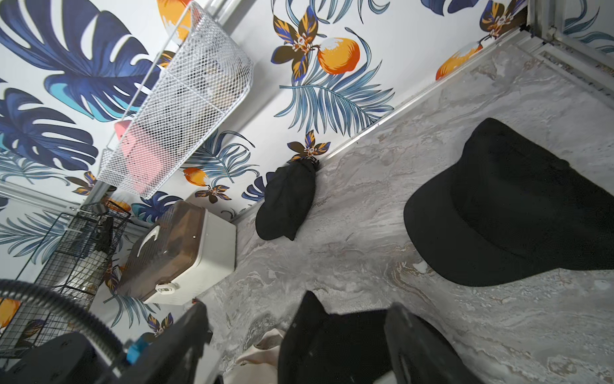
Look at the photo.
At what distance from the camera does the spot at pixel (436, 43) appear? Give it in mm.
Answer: 469 millimetres
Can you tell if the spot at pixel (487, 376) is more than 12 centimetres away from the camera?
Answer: yes
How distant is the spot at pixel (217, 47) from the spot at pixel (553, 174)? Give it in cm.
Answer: 50.2 centimetres
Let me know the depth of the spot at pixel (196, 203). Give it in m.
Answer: 0.777 metres
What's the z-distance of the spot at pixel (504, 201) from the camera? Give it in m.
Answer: 0.283 metres
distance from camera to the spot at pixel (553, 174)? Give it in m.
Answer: 0.287 metres
